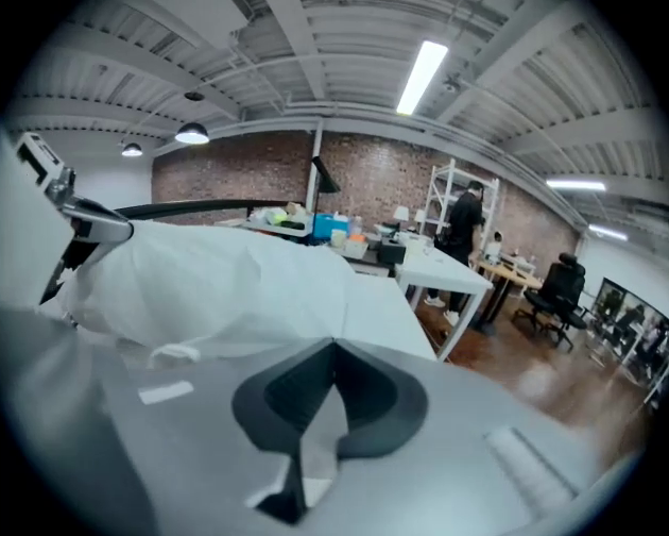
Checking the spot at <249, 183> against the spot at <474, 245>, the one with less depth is the spot at <474, 245>.
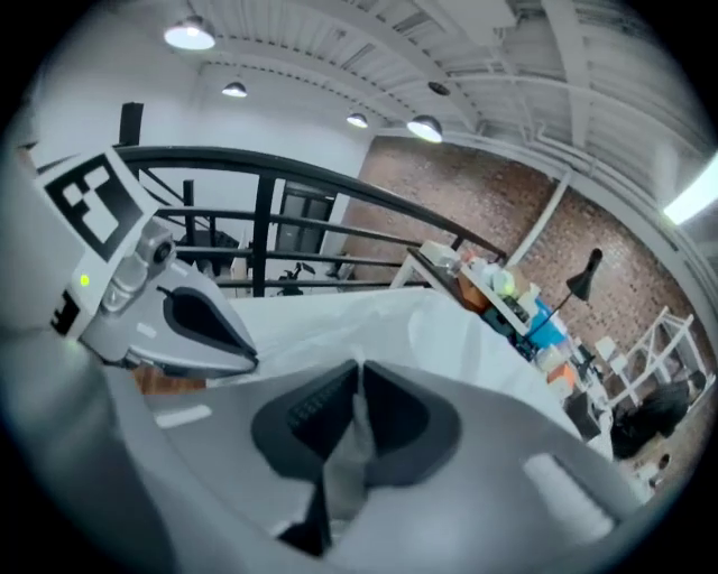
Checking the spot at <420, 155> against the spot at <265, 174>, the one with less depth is the spot at <265, 174>.
